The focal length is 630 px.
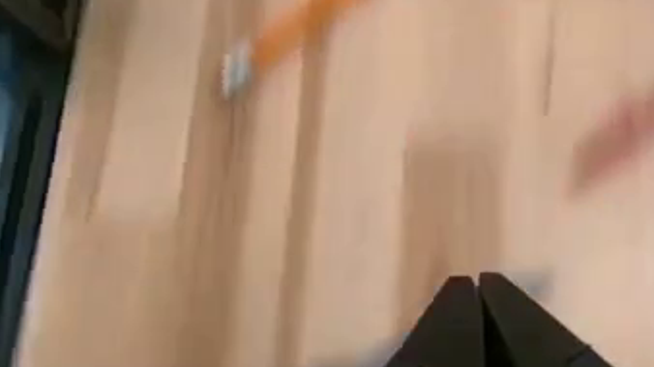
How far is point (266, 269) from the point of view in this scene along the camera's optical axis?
24.9cm

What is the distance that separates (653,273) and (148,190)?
7.96 inches

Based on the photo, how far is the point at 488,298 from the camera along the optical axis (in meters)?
0.091

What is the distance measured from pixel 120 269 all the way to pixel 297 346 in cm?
7.9

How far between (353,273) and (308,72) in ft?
0.287

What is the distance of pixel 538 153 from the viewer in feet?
0.795

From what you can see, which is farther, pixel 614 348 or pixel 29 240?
pixel 29 240

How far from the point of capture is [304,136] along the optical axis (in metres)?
0.262

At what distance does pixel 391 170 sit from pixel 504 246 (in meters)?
0.053

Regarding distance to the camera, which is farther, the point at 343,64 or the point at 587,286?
the point at 343,64

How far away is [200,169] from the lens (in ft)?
0.871

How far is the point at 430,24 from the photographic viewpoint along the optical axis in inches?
10.42

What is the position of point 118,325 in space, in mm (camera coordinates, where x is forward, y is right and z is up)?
(254, -80, -56)

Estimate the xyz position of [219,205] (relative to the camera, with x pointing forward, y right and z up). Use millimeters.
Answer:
(260, -42, -9)

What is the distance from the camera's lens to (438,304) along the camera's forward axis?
0.294ft

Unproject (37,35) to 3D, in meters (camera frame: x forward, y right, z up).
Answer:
(0.257, -0.110, 0.057)

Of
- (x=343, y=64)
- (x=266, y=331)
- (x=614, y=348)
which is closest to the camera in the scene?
(x=614, y=348)

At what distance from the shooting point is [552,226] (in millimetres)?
234

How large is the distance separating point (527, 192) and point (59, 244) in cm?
19.0

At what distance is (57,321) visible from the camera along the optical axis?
259 mm

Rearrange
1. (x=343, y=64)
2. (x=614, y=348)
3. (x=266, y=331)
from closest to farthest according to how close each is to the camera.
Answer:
(x=614, y=348)
(x=266, y=331)
(x=343, y=64)

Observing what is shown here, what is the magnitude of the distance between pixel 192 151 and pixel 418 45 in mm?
104

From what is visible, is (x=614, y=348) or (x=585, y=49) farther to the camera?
(x=585, y=49)
